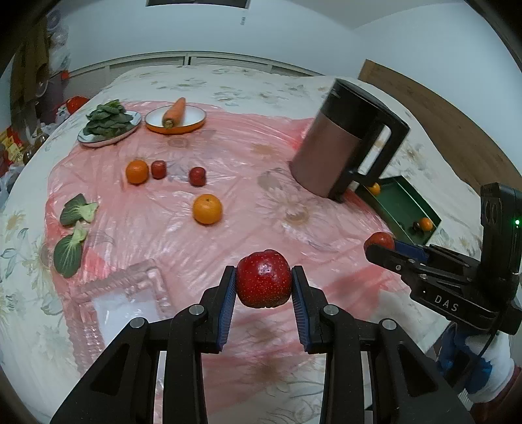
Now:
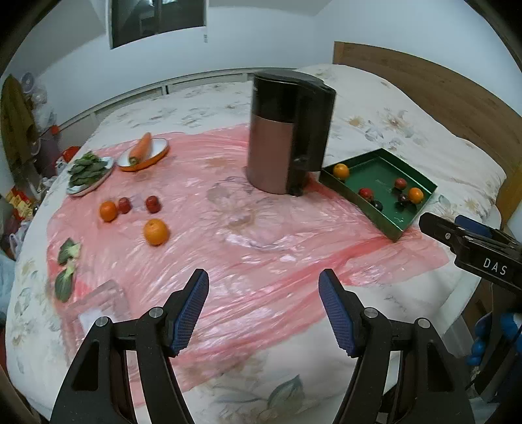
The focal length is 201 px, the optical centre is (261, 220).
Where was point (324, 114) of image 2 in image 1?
[396, 144]
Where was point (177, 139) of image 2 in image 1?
[214, 113]
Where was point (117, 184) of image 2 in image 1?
[146, 143]
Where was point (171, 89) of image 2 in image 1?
[194, 61]
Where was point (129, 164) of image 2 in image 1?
[162, 125]
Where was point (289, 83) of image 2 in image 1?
[370, 103]
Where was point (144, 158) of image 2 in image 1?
[179, 123]
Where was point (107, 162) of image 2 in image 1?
[132, 117]
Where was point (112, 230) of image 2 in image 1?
[142, 195]
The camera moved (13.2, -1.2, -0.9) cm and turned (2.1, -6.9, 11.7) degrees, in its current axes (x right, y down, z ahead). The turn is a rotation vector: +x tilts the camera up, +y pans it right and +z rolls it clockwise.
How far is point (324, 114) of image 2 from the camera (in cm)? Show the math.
Match in image 1: (396, 144)
Lens distortion: too large to triangulate
Depth by eye ~ 24.6 cm
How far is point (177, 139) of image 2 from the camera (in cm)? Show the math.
Match in image 1: (214, 113)
Lens distortion: too large to triangulate
Depth by eye ~ 56.1 cm
